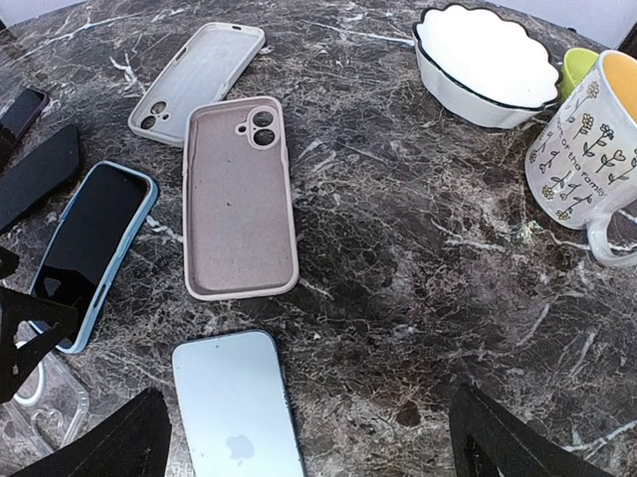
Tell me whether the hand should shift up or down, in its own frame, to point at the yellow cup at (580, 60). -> up
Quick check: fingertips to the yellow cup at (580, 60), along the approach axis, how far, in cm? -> 21.4 cm
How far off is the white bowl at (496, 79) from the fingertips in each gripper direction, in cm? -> right: 17.4 cm, then up: 10.9 cm, then forward: 24.0 cm
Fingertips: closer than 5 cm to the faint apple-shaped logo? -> no
